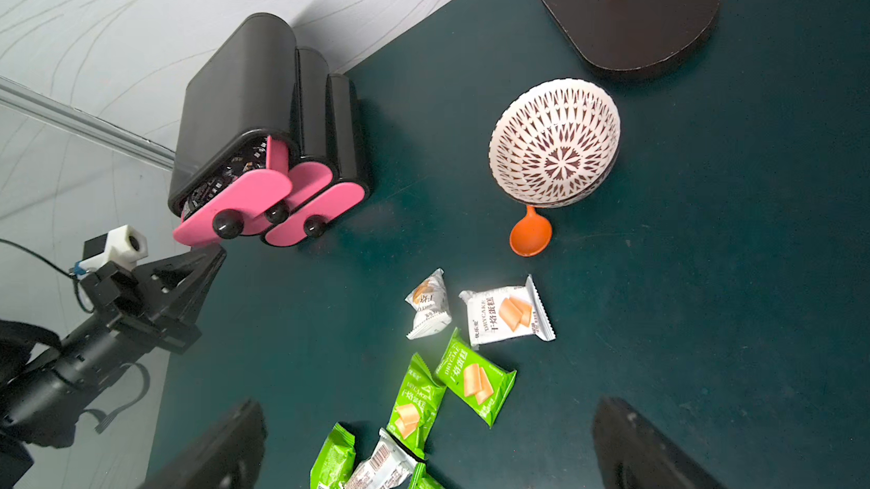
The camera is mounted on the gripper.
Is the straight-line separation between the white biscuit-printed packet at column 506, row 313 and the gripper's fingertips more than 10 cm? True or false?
True
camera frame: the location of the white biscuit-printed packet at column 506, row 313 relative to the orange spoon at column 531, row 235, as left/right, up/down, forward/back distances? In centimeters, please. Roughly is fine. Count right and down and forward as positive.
(-3, 7, -2)
